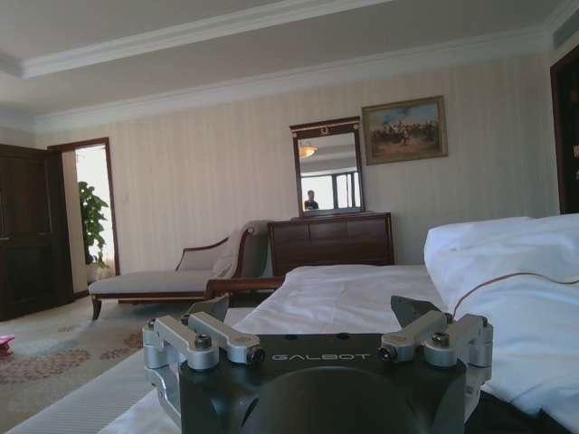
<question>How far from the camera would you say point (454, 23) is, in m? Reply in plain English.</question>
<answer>In camera coordinates, point (454, 23) has a depth of 3.079 m.</answer>
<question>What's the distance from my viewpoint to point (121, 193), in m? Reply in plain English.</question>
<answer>Point (121, 193) appears at a camera distance of 4.336 m.</answer>
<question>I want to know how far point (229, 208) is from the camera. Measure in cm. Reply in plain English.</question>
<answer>Relative to the camera, point (229, 208) sits at a depth of 403.3 cm.</answer>
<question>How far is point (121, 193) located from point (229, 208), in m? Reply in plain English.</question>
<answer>The segment joining point (121, 193) and point (229, 208) has a length of 1.418 m.</answer>
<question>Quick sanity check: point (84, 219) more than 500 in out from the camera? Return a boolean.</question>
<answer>False</answer>
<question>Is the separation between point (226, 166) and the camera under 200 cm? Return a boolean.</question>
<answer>False</answer>
